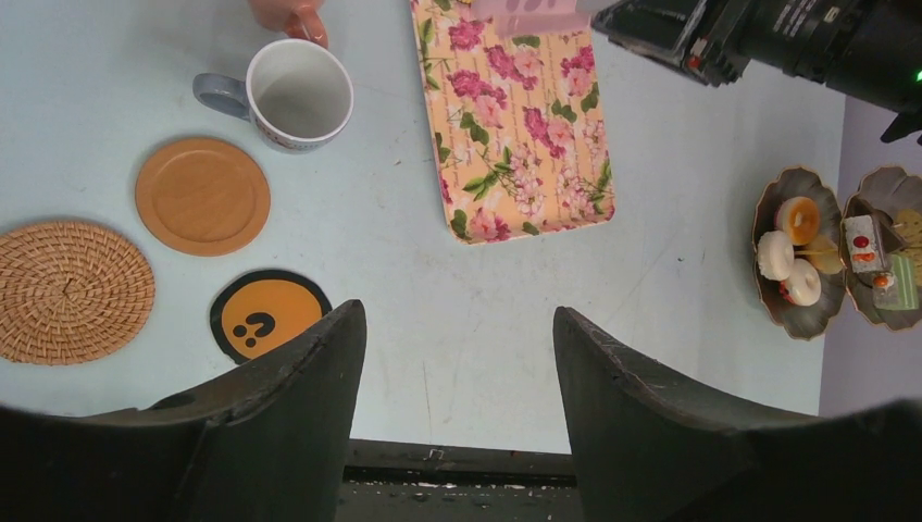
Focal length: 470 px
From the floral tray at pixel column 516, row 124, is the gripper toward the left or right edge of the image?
Left
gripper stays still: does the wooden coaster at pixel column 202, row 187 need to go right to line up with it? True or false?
True
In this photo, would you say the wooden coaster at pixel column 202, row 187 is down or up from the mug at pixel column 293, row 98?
Down
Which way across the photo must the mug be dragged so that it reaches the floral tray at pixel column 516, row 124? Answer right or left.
Right
